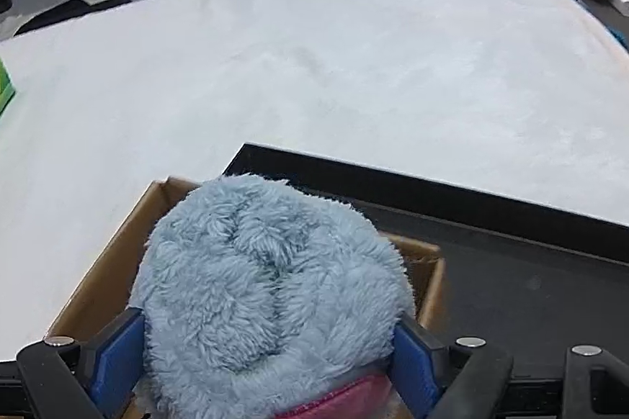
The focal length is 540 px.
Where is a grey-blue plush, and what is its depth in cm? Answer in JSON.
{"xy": [269, 291], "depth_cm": 11.9}
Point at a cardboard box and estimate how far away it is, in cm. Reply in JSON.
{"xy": [101, 295], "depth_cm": 25.2}
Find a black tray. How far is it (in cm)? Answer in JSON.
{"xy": [541, 282], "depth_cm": 31.3}
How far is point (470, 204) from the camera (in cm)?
33.9
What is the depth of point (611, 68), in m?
0.442
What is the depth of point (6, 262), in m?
0.410
